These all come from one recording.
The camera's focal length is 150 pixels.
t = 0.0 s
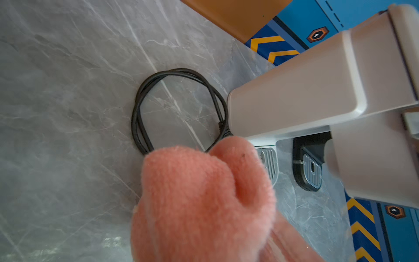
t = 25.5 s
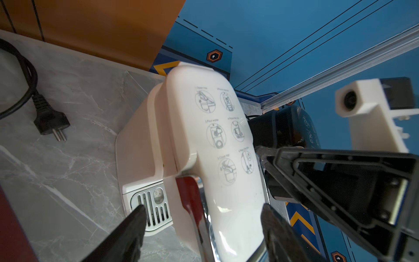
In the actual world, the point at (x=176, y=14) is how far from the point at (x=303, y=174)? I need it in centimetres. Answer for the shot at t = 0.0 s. ~45.5 centimetres
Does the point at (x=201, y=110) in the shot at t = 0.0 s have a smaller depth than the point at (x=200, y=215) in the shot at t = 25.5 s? no
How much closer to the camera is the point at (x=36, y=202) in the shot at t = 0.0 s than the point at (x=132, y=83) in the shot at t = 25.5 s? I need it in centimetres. 20.8 centimetres
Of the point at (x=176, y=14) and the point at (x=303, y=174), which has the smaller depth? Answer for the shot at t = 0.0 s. the point at (x=176, y=14)
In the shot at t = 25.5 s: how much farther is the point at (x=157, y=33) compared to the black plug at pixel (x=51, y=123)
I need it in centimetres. ~8.7 centimetres
